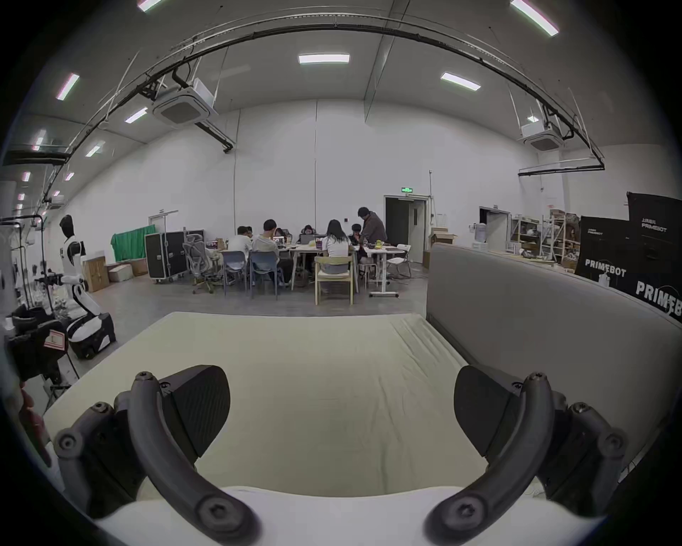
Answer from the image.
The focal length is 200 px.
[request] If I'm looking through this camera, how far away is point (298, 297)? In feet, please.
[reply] 10.8 feet
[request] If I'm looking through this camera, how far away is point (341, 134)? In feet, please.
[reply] 17.4 feet
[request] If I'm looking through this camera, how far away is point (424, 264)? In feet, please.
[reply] 20.2 feet
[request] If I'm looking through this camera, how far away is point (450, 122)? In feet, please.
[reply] 17.2 feet
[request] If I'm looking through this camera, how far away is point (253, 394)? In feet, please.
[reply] 2.1 feet
